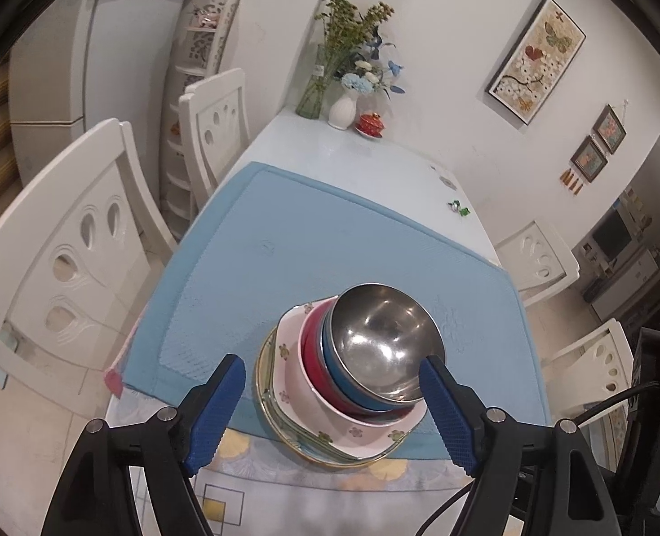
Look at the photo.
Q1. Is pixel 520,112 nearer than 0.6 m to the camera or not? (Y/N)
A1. N

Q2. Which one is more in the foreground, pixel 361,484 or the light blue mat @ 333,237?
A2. Pixel 361,484, by the look of it.

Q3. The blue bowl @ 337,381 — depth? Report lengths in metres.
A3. Close to 0.201 m.

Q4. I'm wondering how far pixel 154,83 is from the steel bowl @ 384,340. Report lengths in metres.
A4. Looks like 1.210 m.

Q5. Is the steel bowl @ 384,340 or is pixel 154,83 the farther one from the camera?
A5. Pixel 154,83, it's more distant.

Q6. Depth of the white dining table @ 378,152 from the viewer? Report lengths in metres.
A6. 0.901 m, roughly.

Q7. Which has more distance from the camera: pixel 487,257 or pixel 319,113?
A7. That would be pixel 319,113.

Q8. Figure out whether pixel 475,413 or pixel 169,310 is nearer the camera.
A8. Pixel 475,413.

